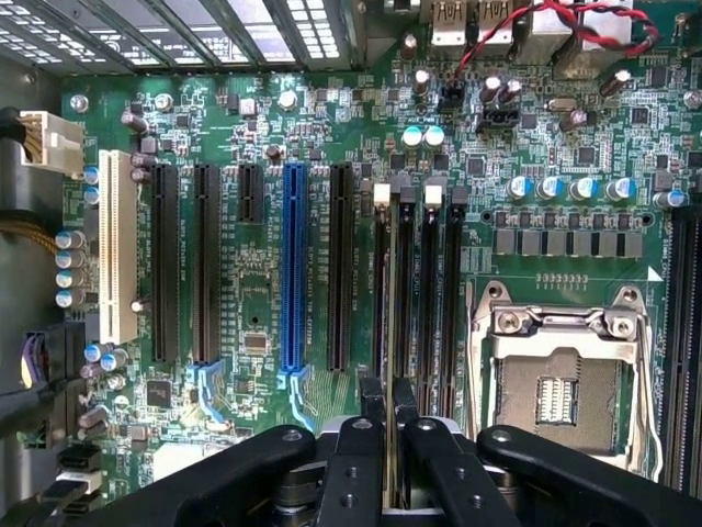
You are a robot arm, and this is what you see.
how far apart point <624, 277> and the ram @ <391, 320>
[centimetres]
They're about 10.1 centimetres apart.
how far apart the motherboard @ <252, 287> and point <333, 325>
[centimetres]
They're about 4.2 centimetres apart.
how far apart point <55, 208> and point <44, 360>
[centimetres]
They're about 7.2 centimetres apart.
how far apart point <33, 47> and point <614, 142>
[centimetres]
They're about 24.2 centimetres apart.
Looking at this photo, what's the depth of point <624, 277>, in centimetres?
About 18.2 centimetres.
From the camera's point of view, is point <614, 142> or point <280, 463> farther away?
Point <614, 142> is farther.
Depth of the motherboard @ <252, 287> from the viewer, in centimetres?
The camera is 19.8 centimetres from the motherboard @ <252, 287>.
